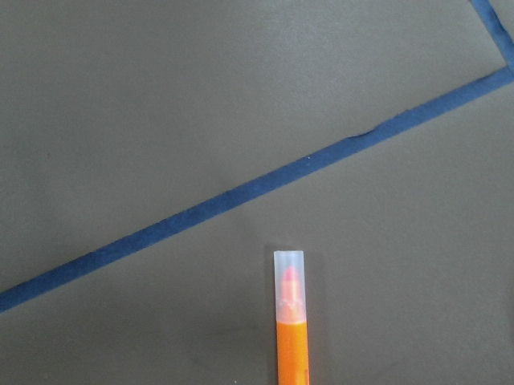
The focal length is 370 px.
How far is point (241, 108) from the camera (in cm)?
21.4
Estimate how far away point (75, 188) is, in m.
0.209
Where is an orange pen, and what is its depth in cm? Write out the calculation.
Position in the image: (290, 276)
Endpoints: (276, 318), (306, 317)
Size in the image = sqrt((306 - 276)**2 + (318 - 317)**2) = 30 px
Actual size ~ 1.5 cm
Distance = focal length * actual size / size in the image = 370 * 1.5 / 30 = 18.5 cm
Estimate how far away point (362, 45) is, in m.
0.218
